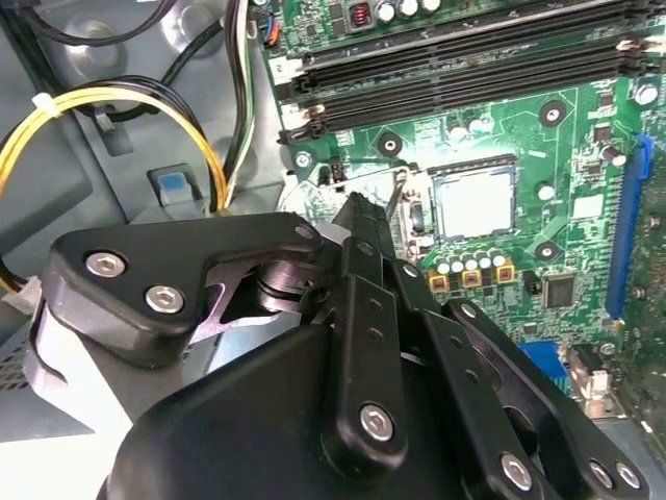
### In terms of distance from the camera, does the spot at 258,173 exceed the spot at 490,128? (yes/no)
Yes.

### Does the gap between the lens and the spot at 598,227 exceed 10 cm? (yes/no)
Yes.

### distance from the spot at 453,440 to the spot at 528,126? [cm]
About 16.6 cm.

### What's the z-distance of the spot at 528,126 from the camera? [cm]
About 19.2 cm.

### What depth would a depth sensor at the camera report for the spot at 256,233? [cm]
About 10.3 cm.

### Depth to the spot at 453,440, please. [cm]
About 7.3 cm.

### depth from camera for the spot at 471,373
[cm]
About 8.6 cm.

